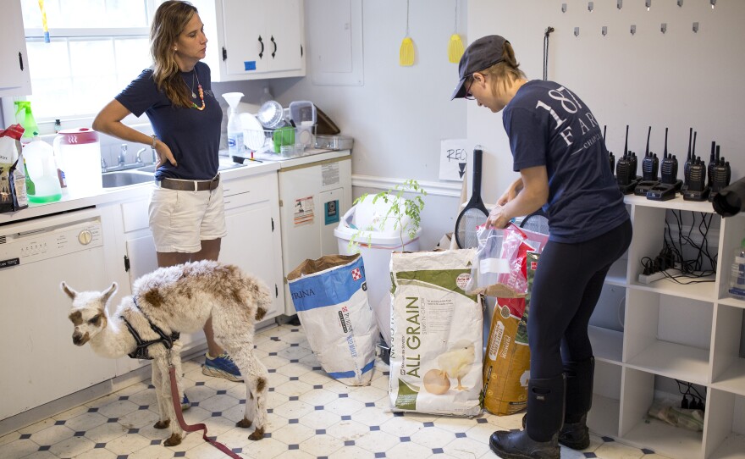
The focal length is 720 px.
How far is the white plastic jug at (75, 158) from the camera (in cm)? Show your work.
Edges: (78, 128), (78, 195)
Actual span ≈ 29.6 cm
Span in pixels = 195 - 128 = 67 px
Depth = focal length × actual span / span in pixels = 720 × 29.6 / 67 = 318.1 cm
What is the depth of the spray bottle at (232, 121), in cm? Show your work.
Edges: (232, 92), (239, 156)
Actual span ≈ 35.9 cm
Span in pixels = √((239 - 232)² + (156 - 92)²) = 64 px
Depth = focal length × actual span / span in pixels = 720 × 35.9 / 64 = 403.9 cm
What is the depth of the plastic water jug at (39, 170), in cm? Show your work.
Edges: (35, 137), (47, 203)
Actual span ≈ 27.7 cm
Span in pixels = √((47 - 35)² + (203 - 137)²) = 67 px
Depth = focal length × actual span / span in pixels = 720 × 27.7 / 67 = 297.7 cm
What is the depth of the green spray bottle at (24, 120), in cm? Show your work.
Edges: (19, 100), (31, 139)
Actual span ≈ 18.4 cm
Span in pixels = √((31 - 19)² + (139 - 100)²) = 41 px
Depth = focal length × actual span / span in pixels = 720 × 18.4 / 41 = 323.1 cm
